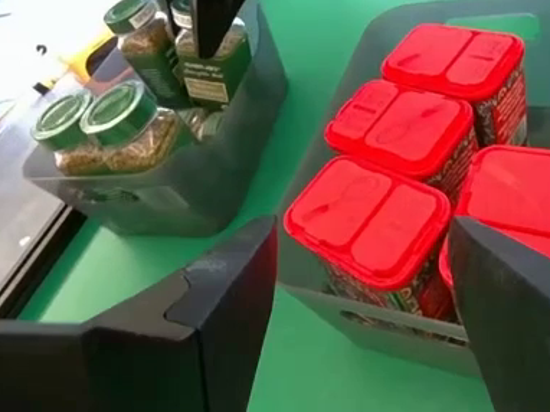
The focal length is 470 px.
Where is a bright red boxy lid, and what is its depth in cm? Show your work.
Position in the image: (367, 216)
Edge pixels: (338, 268), (392, 173)
Apparent span = √((392 − 338)² + (268 − 173)²) = 109 px
True span ≈ 4.7 cm
Depth = focal length × true span / apparent span = 470 × 4.7 / 109 = 20.3 cm
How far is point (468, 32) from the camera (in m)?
0.248
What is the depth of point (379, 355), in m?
0.245
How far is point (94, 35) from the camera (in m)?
2.760
